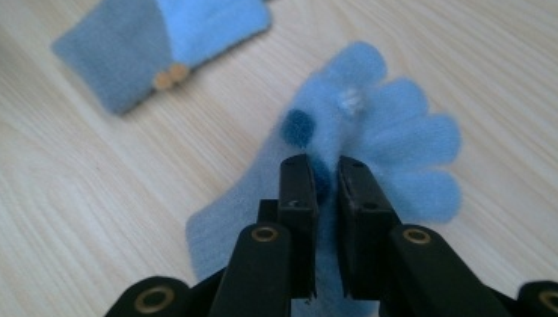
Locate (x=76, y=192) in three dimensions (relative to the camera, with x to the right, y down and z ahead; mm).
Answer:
(-104, 17, 170)

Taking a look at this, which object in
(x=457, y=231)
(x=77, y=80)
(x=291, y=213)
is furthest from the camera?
(x=77, y=80)

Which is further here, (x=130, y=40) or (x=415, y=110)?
(x=130, y=40)

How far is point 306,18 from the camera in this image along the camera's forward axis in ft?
0.644

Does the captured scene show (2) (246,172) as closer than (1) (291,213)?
No

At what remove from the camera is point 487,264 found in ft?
0.514

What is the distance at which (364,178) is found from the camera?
79 millimetres

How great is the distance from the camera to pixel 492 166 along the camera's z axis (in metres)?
0.170

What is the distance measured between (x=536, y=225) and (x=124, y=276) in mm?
205

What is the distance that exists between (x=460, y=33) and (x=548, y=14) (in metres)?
0.058

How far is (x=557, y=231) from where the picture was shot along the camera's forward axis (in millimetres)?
160

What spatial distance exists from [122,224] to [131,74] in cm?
7.7

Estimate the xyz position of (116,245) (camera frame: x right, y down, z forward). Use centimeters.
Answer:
(-8.0, 4.3, 16.3)

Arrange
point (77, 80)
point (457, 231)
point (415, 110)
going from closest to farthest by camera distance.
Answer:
point (415, 110)
point (457, 231)
point (77, 80)

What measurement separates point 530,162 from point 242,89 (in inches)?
6.30

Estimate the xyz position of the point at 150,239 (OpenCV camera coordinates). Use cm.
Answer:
(-6.4, 4.0, 16.3)

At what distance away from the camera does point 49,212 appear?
16.8 cm

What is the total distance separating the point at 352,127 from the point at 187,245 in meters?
0.107

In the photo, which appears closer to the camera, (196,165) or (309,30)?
(196,165)

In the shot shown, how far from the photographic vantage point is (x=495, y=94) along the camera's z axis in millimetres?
180

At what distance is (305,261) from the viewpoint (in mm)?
66

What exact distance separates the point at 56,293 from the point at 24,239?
0.105 ft

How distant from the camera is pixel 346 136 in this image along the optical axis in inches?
3.66
